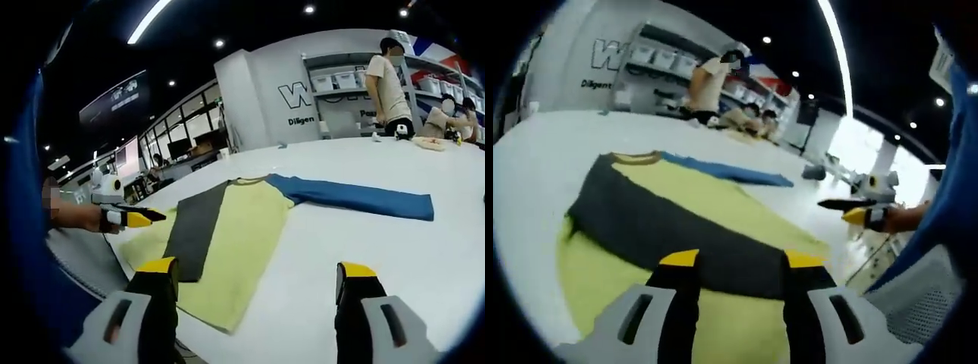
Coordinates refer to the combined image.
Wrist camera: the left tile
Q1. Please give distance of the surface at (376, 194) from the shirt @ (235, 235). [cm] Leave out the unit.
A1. 28.1

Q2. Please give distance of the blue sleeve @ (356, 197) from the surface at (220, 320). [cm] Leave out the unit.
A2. 28.9

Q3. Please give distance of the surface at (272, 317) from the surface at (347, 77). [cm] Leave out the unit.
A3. 240.1

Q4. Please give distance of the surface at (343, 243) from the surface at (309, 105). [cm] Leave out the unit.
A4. 278.2

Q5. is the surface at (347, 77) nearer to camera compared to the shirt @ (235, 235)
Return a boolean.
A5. false

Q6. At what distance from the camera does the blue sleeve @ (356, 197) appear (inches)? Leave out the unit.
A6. 10.0

